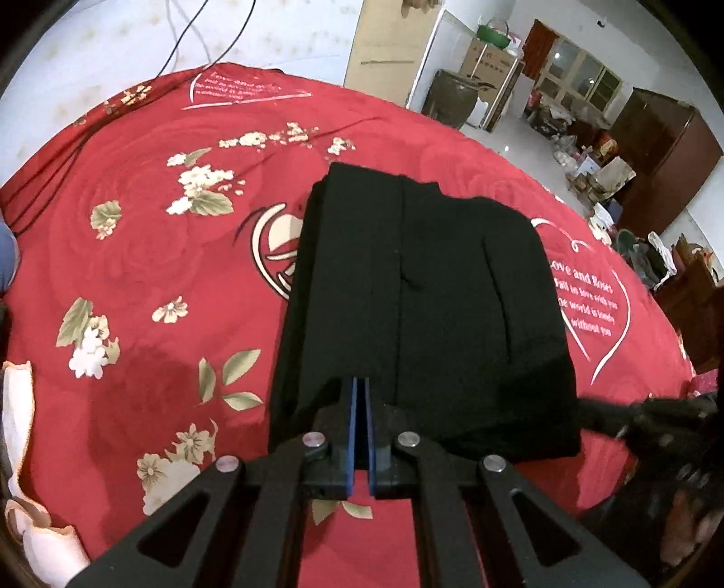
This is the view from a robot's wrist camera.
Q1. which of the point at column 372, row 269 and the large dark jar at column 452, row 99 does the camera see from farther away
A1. The large dark jar at column 452, row 99, by depth.

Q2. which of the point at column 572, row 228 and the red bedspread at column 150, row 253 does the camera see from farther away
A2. The point at column 572, row 228, by depth.

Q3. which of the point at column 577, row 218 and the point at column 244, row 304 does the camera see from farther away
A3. The point at column 577, row 218, by depth.

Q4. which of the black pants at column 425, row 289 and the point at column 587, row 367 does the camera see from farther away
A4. The point at column 587, row 367, by depth.

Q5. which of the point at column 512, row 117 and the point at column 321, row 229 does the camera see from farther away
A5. The point at column 512, row 117, by depth.

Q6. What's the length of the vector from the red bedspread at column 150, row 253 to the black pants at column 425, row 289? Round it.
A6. Roughly 19 cm in a straight line.

